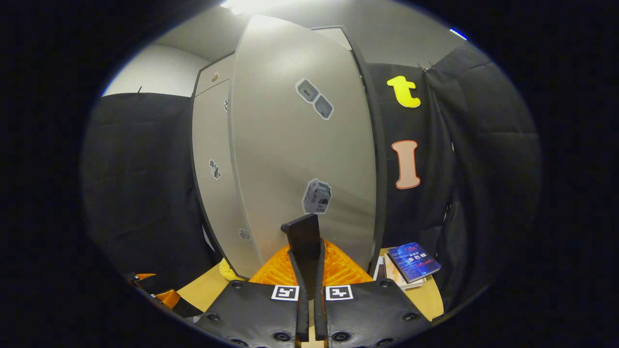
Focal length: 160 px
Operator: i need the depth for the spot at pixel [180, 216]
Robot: Around 73.6 centimetres.
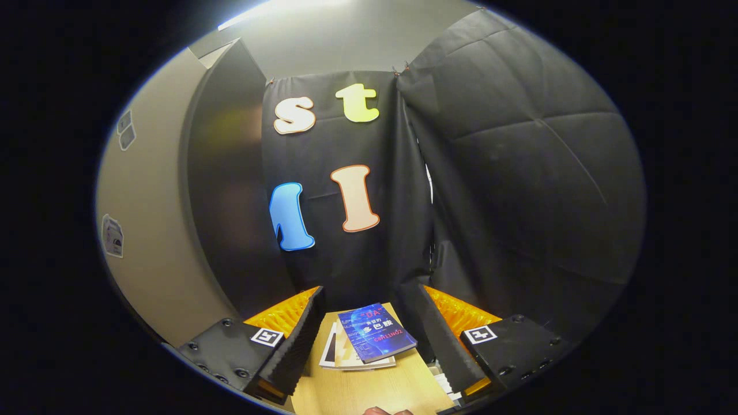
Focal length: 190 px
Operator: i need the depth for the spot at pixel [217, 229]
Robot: Around 22.9 centimetres.
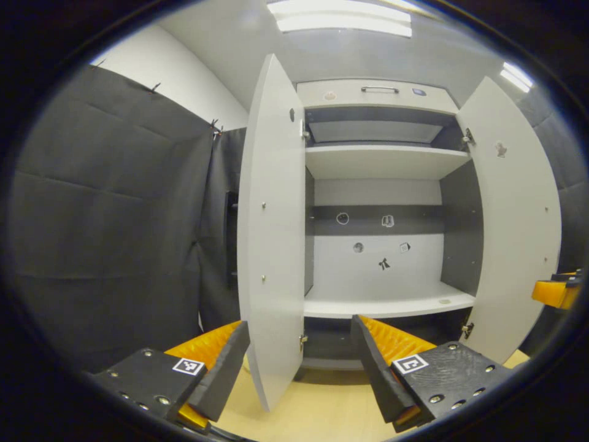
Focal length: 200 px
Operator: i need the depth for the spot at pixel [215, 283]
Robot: Around 70.7 centimetres.
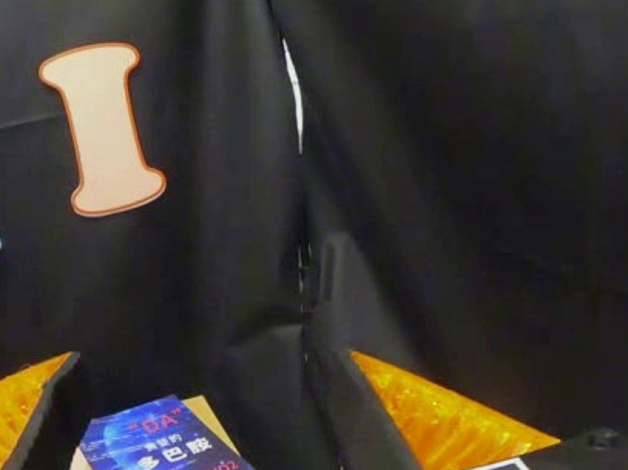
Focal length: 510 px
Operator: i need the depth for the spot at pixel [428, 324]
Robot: Around 73.4 centimetres.
